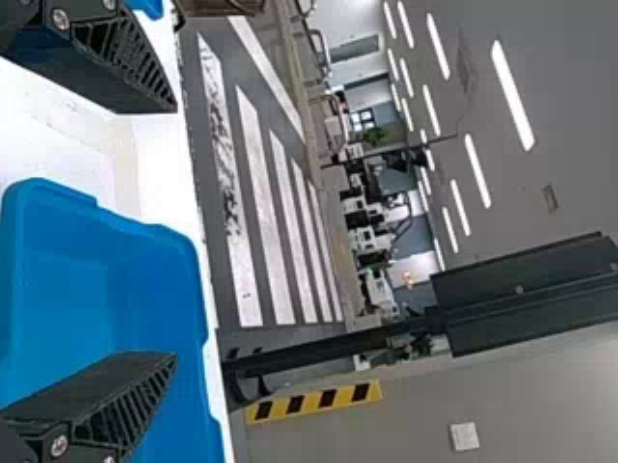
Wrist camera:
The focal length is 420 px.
(1) What's the depth to the spot at pixel column 586, row 137? Tell me briefly.
Solution: Looks like 3.19 m.
(2) Tell me if the spot at pixel column 584, row 274 is nearer to the camera than 0.67 m.
Solution: no
(3) Which of the spot at pixel column 526, row 433 or the spot at pixel column 367, row 170 is the shorter distance from the camera? Answer in a sentence.
Solution: The spot at pixel column 526, row 433 is closer.
(4) At what distance from the camera does the spot at pixel column 290, row 249 appear? Tell me briefly.
Solution: Close to 4.37 m.
(5) Depth ordering question: the spot at pixel column 45, row 217 in front of the spot at pixel column 261, row 128 relative to the camera?
Solution: yes
